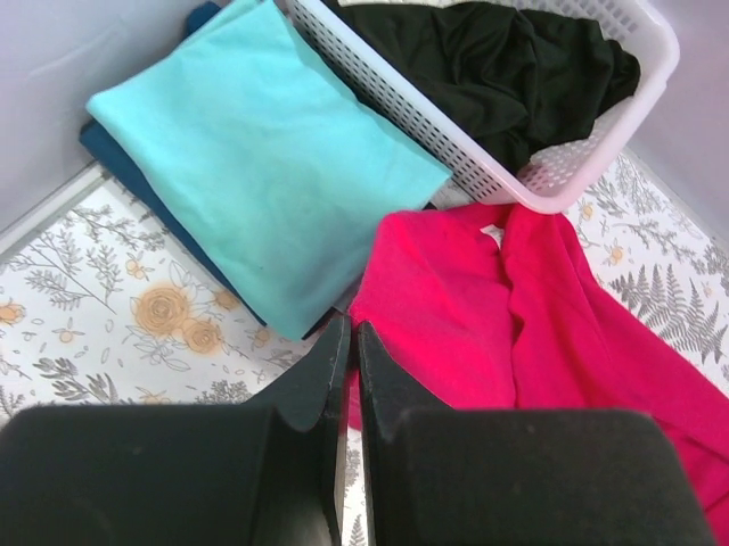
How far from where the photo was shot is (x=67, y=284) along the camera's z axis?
0.372 meters

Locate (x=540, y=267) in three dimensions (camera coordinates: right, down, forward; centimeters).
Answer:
(18.7, -0.9, 45.1)

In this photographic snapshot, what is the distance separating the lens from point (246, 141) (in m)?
0.376

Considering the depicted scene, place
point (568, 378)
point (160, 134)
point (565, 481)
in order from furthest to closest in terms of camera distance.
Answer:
point (568, 378) → point (160, 134) → point (565, 481)

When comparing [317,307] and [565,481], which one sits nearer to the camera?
[565,481]

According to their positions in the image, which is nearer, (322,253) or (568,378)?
(322,253)

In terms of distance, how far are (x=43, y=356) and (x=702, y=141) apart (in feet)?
2.238

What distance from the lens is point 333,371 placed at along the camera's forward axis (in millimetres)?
97

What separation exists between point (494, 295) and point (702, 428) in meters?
0.218

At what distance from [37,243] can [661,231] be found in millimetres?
639

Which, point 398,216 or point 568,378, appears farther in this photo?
point 568,378

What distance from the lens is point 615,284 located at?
1.591 feet

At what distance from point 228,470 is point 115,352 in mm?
393

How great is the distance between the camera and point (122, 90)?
0.346 m

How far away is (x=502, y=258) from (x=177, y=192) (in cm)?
30.7

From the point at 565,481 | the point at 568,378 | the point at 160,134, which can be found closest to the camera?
the point at 565,481

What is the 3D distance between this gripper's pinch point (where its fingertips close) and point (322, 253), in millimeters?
232

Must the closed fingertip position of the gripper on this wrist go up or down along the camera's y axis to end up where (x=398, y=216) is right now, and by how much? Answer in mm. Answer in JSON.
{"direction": "up", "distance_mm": 69}

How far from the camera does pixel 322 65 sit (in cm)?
41.0

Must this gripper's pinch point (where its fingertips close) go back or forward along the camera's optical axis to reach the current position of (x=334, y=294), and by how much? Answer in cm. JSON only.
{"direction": "forward", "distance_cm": 22.6}

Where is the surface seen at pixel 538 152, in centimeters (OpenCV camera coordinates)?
(19.0, -12.9, 46.2)

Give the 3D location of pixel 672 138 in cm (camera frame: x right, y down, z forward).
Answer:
(36.3, -15.9, 50.5)

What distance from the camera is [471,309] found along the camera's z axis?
0.412 m

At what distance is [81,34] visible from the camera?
0.318 metres

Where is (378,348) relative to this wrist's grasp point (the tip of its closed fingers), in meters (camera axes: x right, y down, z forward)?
(0.007, 0.000, -0.036)

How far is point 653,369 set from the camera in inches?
16.29

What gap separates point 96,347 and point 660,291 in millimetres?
573
